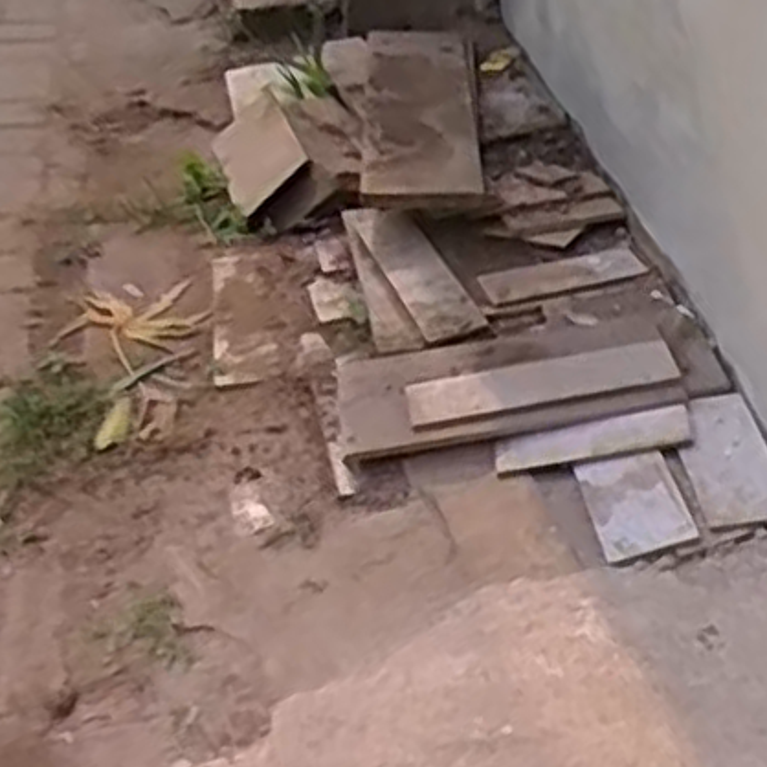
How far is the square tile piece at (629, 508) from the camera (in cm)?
111.8
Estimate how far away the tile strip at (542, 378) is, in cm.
124.1
